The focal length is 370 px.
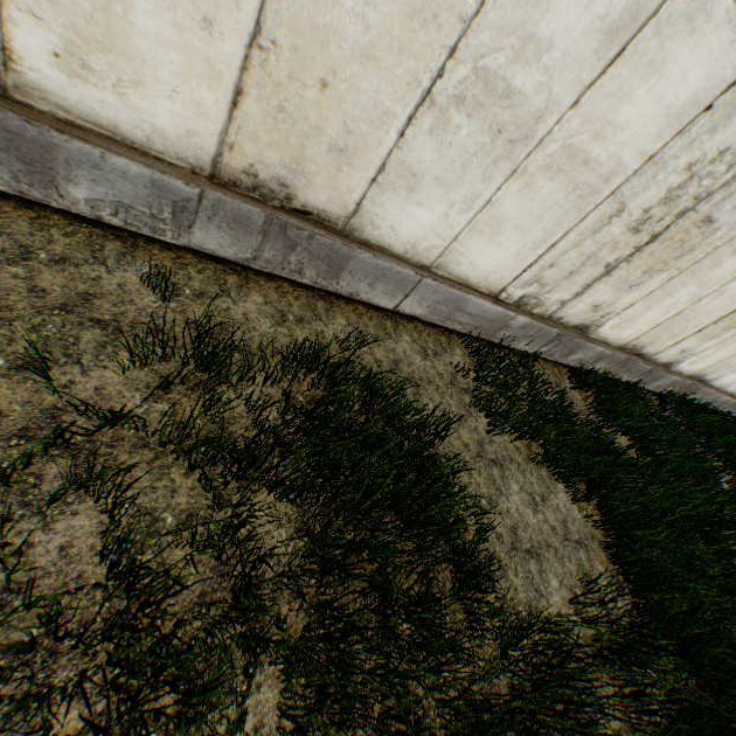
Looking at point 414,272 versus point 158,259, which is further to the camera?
point 414,272

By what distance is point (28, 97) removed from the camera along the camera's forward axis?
7.91 ft

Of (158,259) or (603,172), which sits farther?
(603,172)

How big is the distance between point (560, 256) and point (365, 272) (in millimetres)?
2484

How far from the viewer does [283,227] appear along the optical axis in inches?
138

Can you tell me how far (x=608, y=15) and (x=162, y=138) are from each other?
3.31 metres

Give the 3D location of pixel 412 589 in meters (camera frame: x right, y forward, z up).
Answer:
(0.33, 2.73, -1.62)

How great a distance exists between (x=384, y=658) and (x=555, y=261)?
455 centimetres

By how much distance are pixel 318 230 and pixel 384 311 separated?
165cm

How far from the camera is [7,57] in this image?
2244 millimetres

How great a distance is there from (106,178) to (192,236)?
2.34 ft

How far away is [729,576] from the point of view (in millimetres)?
5559

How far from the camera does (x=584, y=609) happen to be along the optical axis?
3.89 meters

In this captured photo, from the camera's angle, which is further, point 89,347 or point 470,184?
point 470,184

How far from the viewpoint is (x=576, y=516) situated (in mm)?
4750

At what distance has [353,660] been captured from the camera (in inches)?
96.1

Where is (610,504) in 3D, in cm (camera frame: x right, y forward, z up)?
(322, 494, -181)

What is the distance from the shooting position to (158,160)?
9.38ft

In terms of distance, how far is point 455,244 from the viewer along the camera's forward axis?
13.6 ft

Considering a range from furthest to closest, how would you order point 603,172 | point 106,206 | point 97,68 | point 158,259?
point 603,172, point 158,259, point 106,206, point 97,68

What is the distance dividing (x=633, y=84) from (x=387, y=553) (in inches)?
168

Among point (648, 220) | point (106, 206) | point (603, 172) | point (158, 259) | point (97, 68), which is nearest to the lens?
point (97, 68)

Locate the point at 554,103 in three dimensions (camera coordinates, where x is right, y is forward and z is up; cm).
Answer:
(154, 310, 219)
